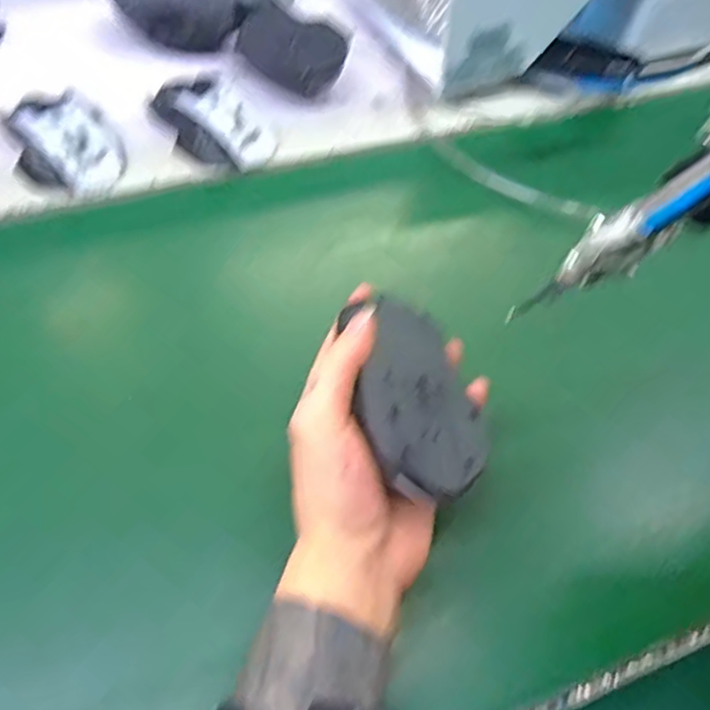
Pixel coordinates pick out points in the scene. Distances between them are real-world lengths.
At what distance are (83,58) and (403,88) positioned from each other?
292mm

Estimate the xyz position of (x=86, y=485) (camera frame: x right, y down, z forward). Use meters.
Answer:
(-0.244, 0.119, 0.595)

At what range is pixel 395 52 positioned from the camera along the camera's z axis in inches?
23.82

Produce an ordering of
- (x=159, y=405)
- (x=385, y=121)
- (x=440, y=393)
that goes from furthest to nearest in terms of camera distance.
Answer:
1. (x=159, y=405)
2. (x=385, y=121)
3. (x=440, y=393)

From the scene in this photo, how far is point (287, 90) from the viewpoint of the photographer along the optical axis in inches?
22.53

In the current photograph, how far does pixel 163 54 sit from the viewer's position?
590mm

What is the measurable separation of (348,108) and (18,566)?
1.530 ft

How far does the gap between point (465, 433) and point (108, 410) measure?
0.429m

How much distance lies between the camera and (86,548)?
568 mm

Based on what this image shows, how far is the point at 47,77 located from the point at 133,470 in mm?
366

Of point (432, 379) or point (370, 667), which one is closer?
point (370, 667)

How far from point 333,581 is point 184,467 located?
0.413m

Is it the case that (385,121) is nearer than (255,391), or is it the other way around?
(385,121)

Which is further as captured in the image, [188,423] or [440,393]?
[188,423]

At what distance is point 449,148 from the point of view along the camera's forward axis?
52.8 cm

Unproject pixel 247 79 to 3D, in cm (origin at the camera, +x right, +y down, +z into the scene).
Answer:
(-9.7, -24.7, 57.6)

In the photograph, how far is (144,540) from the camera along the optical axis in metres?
0.604

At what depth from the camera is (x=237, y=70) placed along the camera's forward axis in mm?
575

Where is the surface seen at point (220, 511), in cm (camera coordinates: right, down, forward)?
(-13.4, 15.6, 65.8)

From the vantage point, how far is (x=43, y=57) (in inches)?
22.88

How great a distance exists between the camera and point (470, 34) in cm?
53.9

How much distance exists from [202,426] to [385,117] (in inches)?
13.89

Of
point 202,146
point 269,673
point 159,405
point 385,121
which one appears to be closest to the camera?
point 269,673
